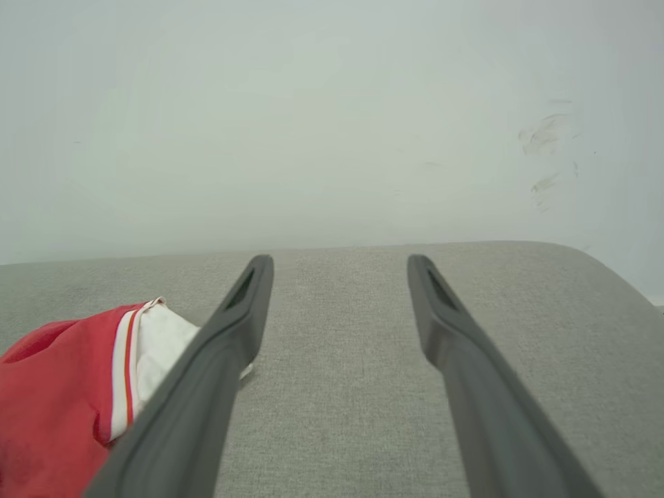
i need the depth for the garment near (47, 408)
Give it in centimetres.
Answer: roughly 20.0 cm
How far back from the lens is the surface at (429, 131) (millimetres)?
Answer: roughly 575 mm
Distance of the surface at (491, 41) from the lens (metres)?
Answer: roughly 0.506 m
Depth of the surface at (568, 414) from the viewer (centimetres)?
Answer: roughly 24.6 cm
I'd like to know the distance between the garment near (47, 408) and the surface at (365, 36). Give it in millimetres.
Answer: roughly 577 mm
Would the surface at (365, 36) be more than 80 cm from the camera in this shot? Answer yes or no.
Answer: no
